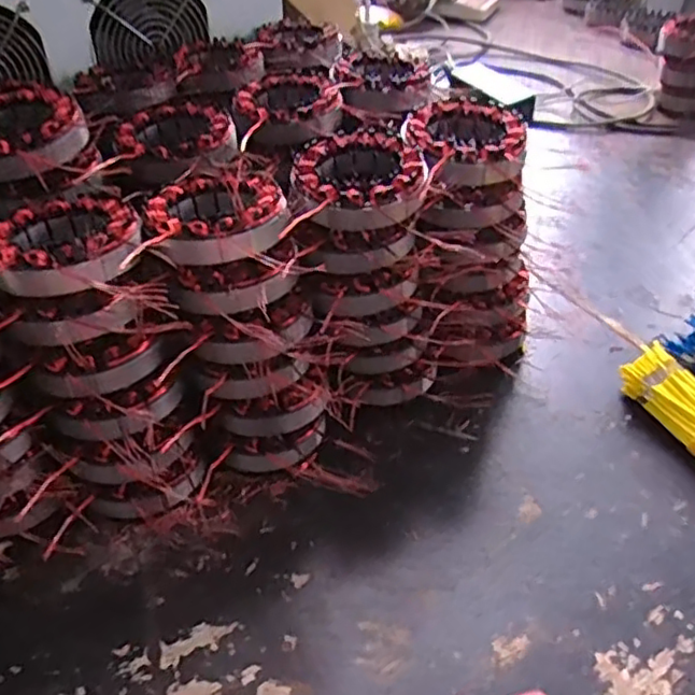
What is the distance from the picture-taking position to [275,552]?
17.40 inches

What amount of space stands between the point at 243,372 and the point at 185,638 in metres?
0.160

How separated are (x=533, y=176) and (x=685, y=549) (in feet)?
1.804

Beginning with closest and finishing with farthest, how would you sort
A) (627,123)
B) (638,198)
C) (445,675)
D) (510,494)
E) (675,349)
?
1. (445,675)
2. (510,494)
3. (675,349)
4. (638,198)
5. (627,123)

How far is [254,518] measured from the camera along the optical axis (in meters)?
0.463

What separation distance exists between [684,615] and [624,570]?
0.040 m

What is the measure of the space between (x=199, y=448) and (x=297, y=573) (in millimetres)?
112

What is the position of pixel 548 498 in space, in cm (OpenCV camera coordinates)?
(13.8, 10.4, 47.4)

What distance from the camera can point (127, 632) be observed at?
0.401 metres

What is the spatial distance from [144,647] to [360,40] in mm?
981

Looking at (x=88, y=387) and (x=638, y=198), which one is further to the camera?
(x=638, y=198)

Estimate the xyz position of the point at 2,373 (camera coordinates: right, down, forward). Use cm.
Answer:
(-19.8, 1.5, 39.6)

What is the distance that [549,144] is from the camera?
0.921 meters

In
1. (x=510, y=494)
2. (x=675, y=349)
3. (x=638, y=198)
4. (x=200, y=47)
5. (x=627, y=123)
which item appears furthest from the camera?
(x=627, y=123)

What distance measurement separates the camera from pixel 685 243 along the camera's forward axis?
2.365ft

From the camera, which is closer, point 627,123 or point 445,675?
point 445,675

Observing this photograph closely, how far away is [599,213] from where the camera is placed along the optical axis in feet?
2.520

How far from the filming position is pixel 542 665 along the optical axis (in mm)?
379

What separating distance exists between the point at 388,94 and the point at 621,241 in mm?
319

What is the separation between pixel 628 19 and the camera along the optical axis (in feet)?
4.174

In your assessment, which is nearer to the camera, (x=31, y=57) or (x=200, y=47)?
(x=31, y=57)

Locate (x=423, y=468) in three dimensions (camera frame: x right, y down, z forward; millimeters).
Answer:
(54, 87, 494)

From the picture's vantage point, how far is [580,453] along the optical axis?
0.506m
